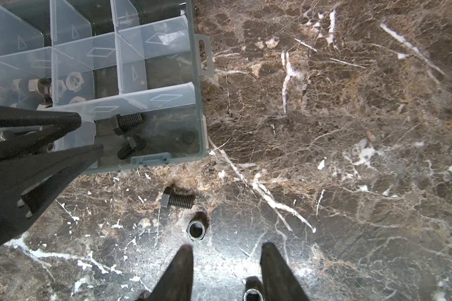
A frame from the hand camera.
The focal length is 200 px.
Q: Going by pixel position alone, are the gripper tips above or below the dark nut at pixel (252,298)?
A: Above.
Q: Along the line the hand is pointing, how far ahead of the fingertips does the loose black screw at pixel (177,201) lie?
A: 10.7 cm.
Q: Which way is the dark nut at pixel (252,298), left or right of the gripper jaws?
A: Right.
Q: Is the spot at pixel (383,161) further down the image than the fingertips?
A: No.
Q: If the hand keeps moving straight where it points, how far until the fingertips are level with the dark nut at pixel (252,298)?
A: 5.4 cm.
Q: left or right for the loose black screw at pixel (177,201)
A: Left.
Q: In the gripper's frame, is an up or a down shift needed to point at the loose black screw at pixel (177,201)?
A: Down.
